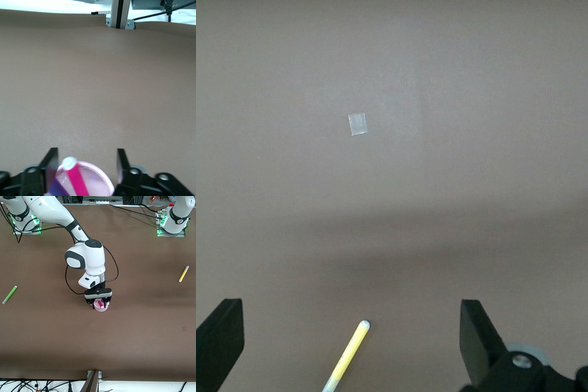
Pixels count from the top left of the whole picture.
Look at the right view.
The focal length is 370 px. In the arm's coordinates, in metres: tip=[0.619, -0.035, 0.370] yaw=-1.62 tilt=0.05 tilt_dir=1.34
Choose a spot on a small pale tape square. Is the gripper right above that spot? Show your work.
Small pale tape square: at (359, 124)
Spot straight below the gripper: (382, 190)
Error right in the picture ~ -0.032 m
Error up in the picture ~ 0.097 m
Picture right, in the arm's axes = (cos(yaw), sin(yaw)) = (cos(-1.62), sin(-1.62)) = (-0.049, -0.999)
Picture up, in the arm's axes = (-sin(yaw), cos(yaw)) = (0.999, -0.049)
Move = error right * picture right + error up * picture up = -0.032 * (-0.049, -0.999) + 0.097 * (0.999, -0.049) = (0.098, 0.027) m
Target = tip + move = (0.619, -0.035) + (0.098, 0.027) = (0.717, -0.008) m
Length of the move = sqrt(0.098**2 + 0.027**2) = 0.102 m
Lined up (within 0.02 m)? 0.102 >= 0.02, so no
